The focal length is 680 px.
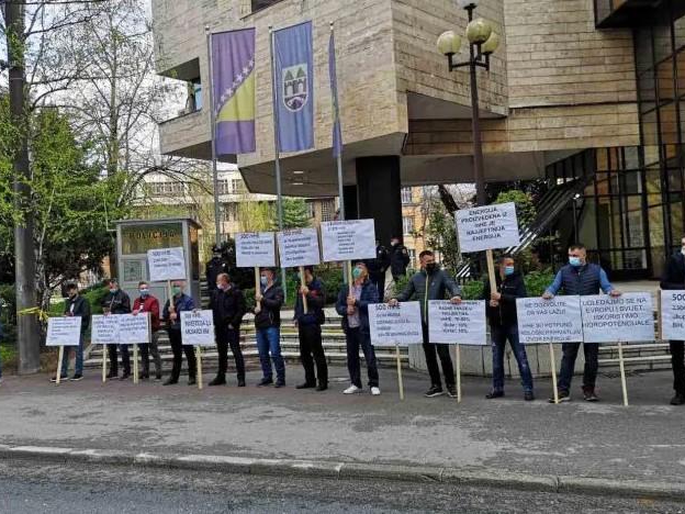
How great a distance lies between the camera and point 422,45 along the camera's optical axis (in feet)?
63.9

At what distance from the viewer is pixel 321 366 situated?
10151 mm

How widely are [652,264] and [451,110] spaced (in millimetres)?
8427

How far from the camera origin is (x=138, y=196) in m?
21.9

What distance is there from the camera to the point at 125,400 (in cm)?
1016

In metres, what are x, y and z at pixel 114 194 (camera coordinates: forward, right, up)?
(16.19, -5.50, 1.50)

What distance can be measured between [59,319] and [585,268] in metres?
9.26

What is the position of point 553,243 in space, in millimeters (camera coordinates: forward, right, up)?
(21049, 6496, 422)

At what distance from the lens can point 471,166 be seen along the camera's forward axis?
91.8 feet

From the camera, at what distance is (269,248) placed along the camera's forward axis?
11.0 metres

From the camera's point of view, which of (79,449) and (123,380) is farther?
(123,380)

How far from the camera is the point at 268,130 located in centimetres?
2145

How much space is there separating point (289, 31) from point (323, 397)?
36.1 ft

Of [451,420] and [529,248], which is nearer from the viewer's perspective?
[451,420]

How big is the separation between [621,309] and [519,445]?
2.83m

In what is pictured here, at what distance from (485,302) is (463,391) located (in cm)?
144

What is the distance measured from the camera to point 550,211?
2496 centimetres

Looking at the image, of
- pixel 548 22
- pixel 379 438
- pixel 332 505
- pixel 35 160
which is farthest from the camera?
pixel 548 22

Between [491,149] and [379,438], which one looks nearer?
[379,438]

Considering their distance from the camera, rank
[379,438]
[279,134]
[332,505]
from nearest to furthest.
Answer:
[332,505], [379,438], [279,134]

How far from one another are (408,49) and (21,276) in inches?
461

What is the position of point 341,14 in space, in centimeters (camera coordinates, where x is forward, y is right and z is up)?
(1954, -2, 698)

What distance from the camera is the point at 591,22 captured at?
913 inches
